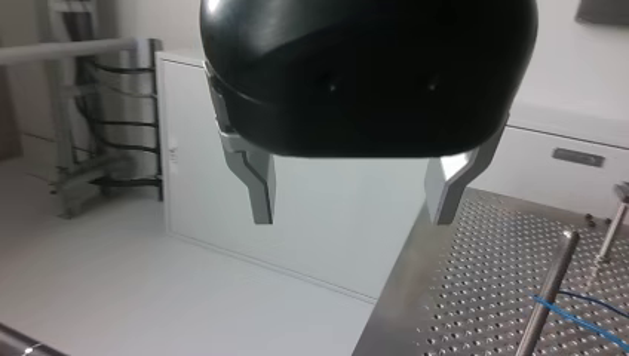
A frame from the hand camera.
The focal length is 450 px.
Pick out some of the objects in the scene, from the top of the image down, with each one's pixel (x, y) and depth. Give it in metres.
metal post: [155, 46], 1.786 m
white cabinet: [524, 166], 1.186 m
metal frame: [70, 175], 1.771 m
white cabinet: [341, 226], 1.492 m
metal post: [568, 245], 0.316 m

